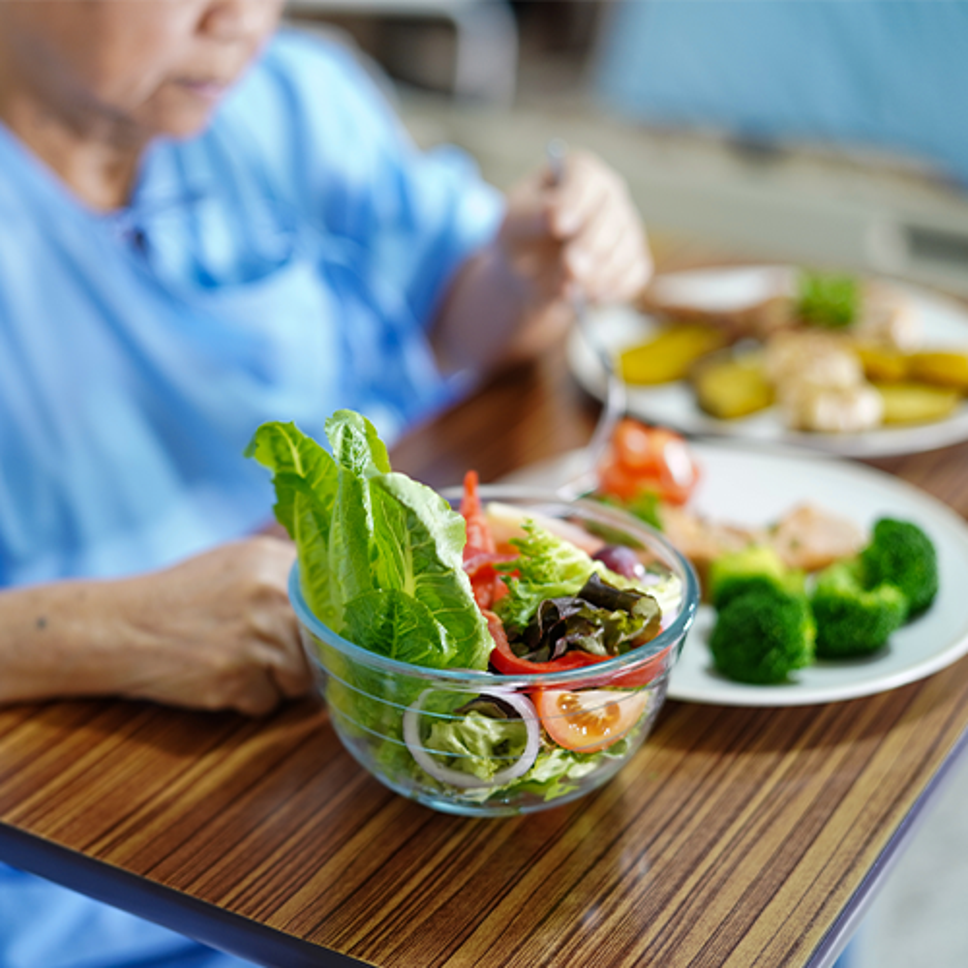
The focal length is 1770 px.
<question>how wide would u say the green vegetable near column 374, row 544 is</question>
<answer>2.3 in.</answer>
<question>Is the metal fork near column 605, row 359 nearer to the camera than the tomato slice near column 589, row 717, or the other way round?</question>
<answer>The tomato slice.</answer>
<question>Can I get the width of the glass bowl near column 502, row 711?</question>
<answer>5.1 in.</answer>
